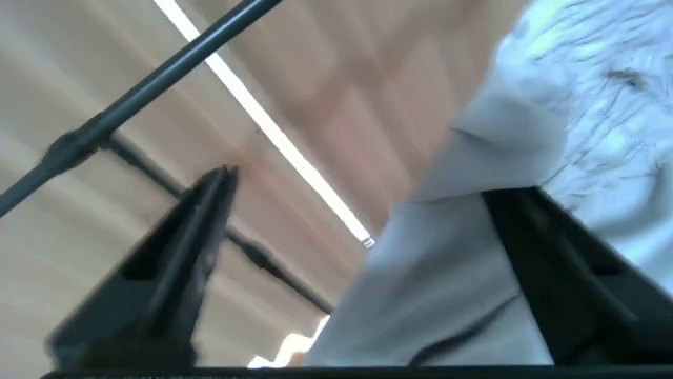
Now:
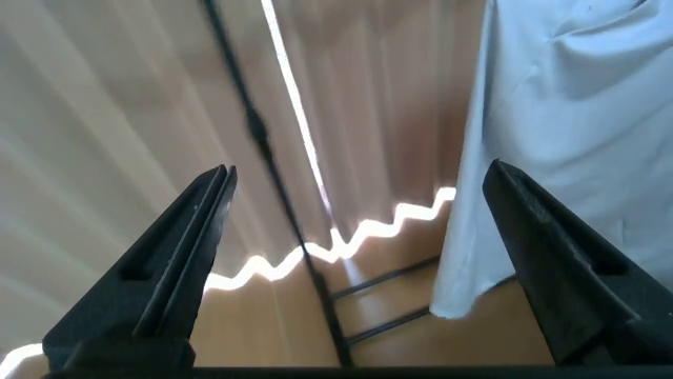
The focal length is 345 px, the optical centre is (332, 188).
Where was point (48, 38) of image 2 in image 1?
[86, 196]
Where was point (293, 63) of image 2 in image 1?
[296, 150]
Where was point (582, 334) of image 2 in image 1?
on the gripper
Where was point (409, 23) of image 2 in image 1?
[405, 72]
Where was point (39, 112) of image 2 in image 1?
[100, 249]
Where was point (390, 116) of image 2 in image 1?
[417, 162]
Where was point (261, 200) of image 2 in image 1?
[312, 267]
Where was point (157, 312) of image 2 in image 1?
on the gripper
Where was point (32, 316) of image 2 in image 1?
out of view
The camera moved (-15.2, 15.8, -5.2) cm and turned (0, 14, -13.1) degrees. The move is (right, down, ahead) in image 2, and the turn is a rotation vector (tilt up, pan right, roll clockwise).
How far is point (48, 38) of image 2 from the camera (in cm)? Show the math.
Match in image 1: (86, 196)
Lens distortion: small
With the camera's turn undone = (86, 196) rotated by (0, -14, 13.1) degrees = (-65, 117)
Parallax in x = -65 - 48 = -113 px
Pixels from centre = -65 - 332 = -397 px
Depth = (focal length · move right - pixels from centre · move ahead) / parallax = (345 · (-15.2) - (-397) · (-5.2)) / (-113) = (-5244 - 2064.4) / (-113) = -7308.4 / (-113) = 64.7 cm
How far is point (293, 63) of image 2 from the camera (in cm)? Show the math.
Match in image 1: (296, 150)
Lens distortion: small
With the camera's turn undone = (296, 150) rotated by (0, -14, 13.1) degrees = (218, 130)
Parallax in x = 218 - 293 = -75 px
Pixels from centre = 218 - 332 = -114 px
Depth = (focal length · move right - pixels from centre · move ahead) / parallax = (345 · (-15.2) - (-114) · (-5.2)) / (-75) = (-5244 - 592.8) / (-75) = -5836.8 / (-75) = 77.8 cm
